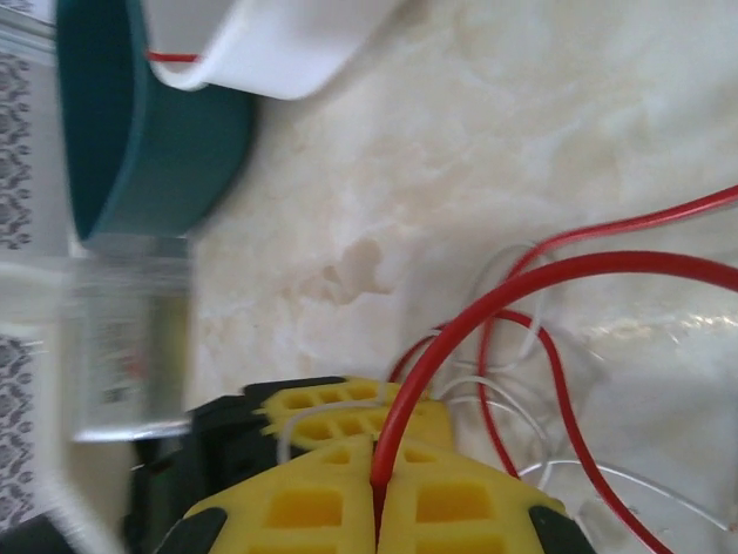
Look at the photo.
<question>Need depth of point (231, 254) from the camera. (in inches) Format: JSON</question>
<answer>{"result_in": 11.5}</answer>
<question>distance from camera to the white bin at (275, 51) (inches)? Format: JSON</question>
<answer>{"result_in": 7.2}</answer>
<question>From this vantage point, how far off is point (424, 178) (inches)? Format: JSON</question>
<answer>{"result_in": 7.3}</answer>
<question>Is the distance from the camera to point (674, 237) greater than the distance to point (453, 232)? Format: JSON</question>
<answer>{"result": false}</answer>
